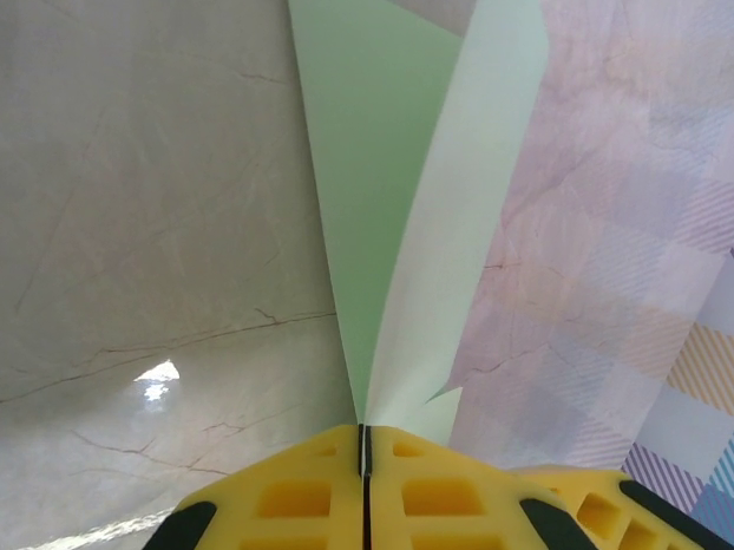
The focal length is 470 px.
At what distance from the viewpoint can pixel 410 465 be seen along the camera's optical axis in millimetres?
72

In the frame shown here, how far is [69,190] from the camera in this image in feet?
0.234

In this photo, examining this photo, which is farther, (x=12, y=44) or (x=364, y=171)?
(x=364, y=171)

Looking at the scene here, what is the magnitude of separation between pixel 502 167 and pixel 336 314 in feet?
0.240

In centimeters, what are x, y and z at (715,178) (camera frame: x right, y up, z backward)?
(26.1, 7.2, -34.7)

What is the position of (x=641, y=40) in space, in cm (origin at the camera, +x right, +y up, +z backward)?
(10.9, 9.3, -18.3)

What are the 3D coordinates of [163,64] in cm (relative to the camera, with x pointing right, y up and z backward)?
(-3.3, 3.4, -7.4)

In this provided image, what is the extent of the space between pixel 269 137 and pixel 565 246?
15.9 centimetres

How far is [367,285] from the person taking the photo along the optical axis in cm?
12.6

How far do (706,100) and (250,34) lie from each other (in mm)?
287

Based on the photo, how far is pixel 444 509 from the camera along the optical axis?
0.233ft

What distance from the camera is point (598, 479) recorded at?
144 millimetres

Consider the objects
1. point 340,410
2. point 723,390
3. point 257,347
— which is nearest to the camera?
point 257,347

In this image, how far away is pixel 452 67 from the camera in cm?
11.8

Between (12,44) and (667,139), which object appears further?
(667,139)

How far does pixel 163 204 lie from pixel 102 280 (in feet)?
0.055

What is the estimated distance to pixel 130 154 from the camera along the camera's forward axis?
0.076m

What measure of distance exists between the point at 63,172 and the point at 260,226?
1.46 inches

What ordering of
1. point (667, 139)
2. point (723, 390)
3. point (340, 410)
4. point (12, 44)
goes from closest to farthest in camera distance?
1. point (12, 44)
2. point (340, 410)
3. point (667, 139)
4. point (723, 390)

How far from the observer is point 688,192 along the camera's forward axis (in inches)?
12.21

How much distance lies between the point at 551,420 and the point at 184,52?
0.292 m

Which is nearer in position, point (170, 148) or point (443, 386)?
point (170, 148)

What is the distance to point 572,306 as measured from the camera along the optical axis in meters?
0.241
